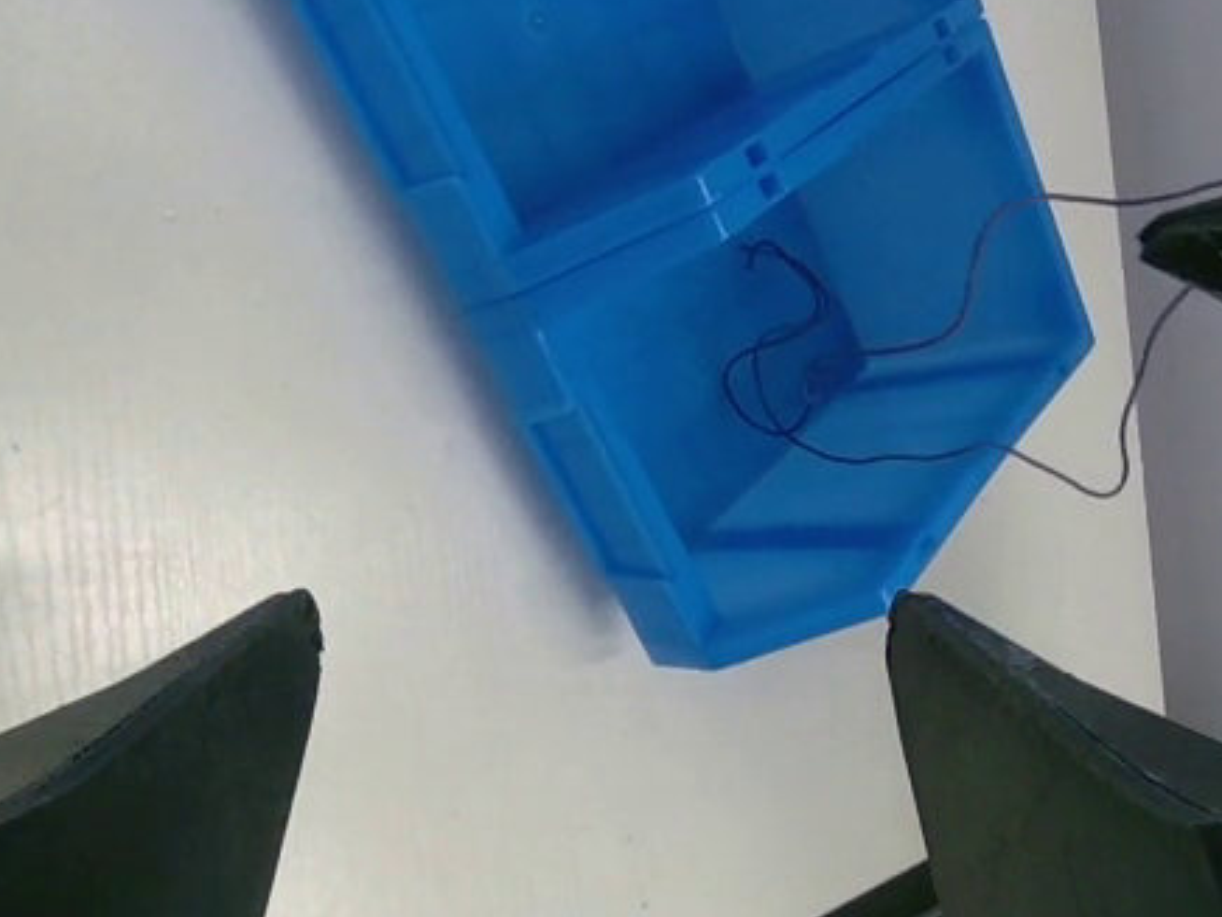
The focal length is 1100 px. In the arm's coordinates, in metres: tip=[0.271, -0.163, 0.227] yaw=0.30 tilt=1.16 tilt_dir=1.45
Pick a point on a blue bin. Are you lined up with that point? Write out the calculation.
Blue bin: at (410, 107)
Spot straight below the gripper: (90, 611)
Gap right in the picture ≈ 0.070 m
Gap up in the picture ≈ 0.152 m
Picture right, in the arm's axes = (cos(yaw), sin(yaw)) = (cos(0.30), sin(0.30)) = (0.955, 0.296)
Picture up, in the arm's axes = (-sin(yaw), cos(yaw)) = (-0.296, 0.955)
Move = gap right * picture right + gap up * picture up = 0.070 * (0.955, 0.296) + 0.152 * (-0.296, 0.955) = (0.022, 0.166) m
Target = tip + move = (0.271, -0.163) + (0.022, 0.166) = (0.293, 0.003) m
Length of the move = sqrt(0.022^2 + 0.166^2) = 0.167 m
Lined up (within 0.02 m)? 0.167 >= 0.02, so no
